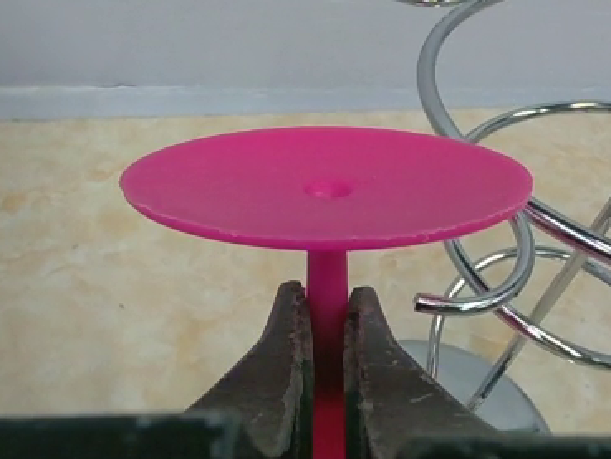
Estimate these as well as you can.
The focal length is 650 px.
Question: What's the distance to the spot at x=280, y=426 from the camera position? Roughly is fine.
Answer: 7 centimetres

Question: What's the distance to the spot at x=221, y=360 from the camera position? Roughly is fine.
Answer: 38 centimetres

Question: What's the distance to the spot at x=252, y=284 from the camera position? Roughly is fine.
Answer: 43 centimetres

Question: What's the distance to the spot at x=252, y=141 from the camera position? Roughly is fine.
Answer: 14 centimetres

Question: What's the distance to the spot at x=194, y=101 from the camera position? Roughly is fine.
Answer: 55 centimetres

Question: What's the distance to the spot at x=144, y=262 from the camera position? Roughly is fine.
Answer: 43 centimetres

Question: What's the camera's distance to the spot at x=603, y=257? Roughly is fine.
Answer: 15 centimetres

